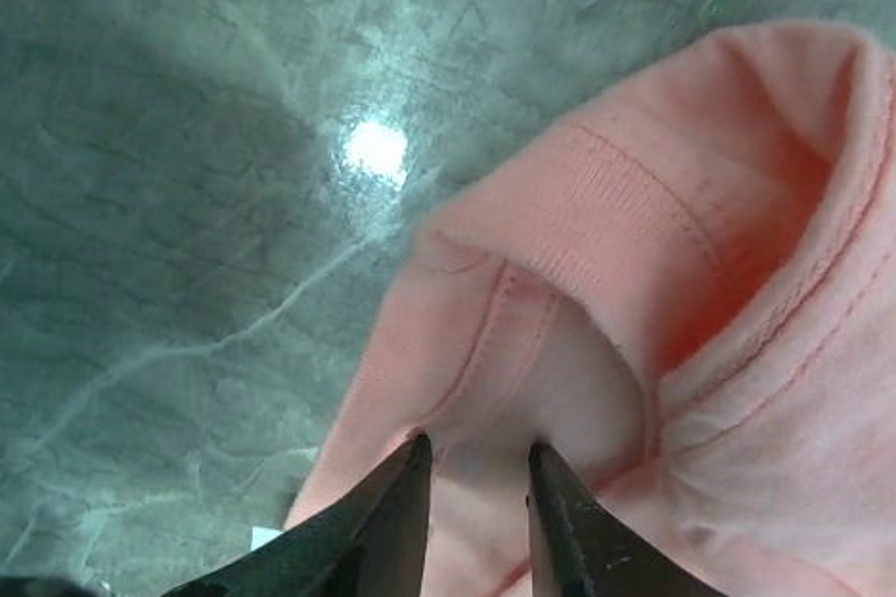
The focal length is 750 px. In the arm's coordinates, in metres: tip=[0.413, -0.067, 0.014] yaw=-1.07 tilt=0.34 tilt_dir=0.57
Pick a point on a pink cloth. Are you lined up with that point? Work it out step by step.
Pink cloth: at (732, 287)
Where the gripper would land: (478, 443)
Error right in the image ≈ 0.044 m
Error up in the image ≈ 0.040 m
Image right, in the arm's axes = (cos(yaw), sin(yaw)) = (cos(-1.07), sin(-1.07)) = (0.480, -0.877)
Image up, in the arm's axes = (-sin(yaw), cos(yaw)) = (0.877, 0.480)
Move = error right × image right + error up × image up = 0.044 × (0.480, -0.877) + 0.040 × (0.877, 0.480) = (0.056, -0.019) m
Target = tip + move = (0.413, -0.067) + (0.056, -0.019) = (0.469, -0.086) m
Distance to move = √(0.056² + (-0.019)²) = 0.059 m
Lined up (within 0.02 m)? 0.059 ≥ 0.02, so no
